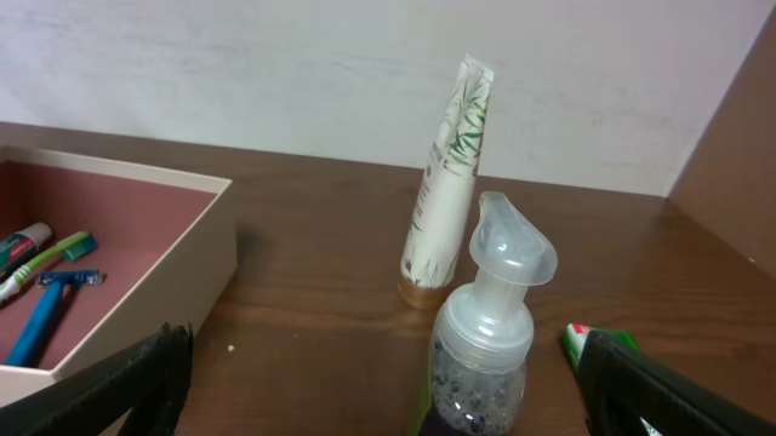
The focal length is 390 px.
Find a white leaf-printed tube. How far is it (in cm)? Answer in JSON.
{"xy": [443, 204], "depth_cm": 29.8}
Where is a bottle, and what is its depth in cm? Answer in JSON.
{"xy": [483, 326], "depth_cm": 16.6}
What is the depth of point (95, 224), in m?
0.355
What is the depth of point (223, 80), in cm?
54.3
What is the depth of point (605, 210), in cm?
59.3
